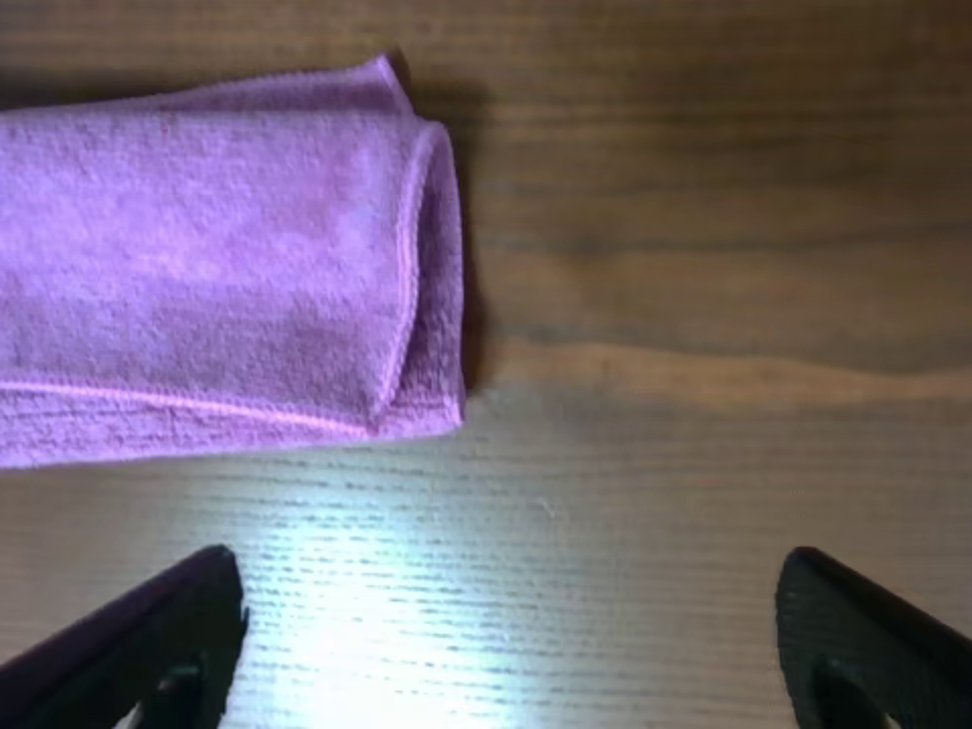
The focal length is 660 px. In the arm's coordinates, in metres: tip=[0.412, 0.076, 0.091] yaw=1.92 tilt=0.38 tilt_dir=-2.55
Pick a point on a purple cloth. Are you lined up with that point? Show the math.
Purple cloth: pixel (165, 264)
Going straight down, the gripper lands at: (535, 457)
Offset right in the picture ~ -0.100 m
Offset up in the picture ~ 0.055 m
Picture right, in the arm's axes = (cos(yaw), sin(yaw)) = (cos(1.92), sin(1.92)) = (-0.342, 0.940)
Picture up, in the arm's axes = (-sin(yaw), cos(yaw)) = (-0.940, -0.342)
Move = offset right * picture right + offset up * picture up = -0.100 * (-0.342, 0.940) + 0.055 * (-0.940, -0.342) = (-0.017, -0.113) m
Target = tip + move = (0.412, 0.076) + (-0.017, -0.113) = (0.395, -0.037) m
Distance to move = sqrt((-0.017)**2 + (-0.113)**2) = 0.114 m
Lined up (within 0.02 m)? 0.114 >= 0.02, so no
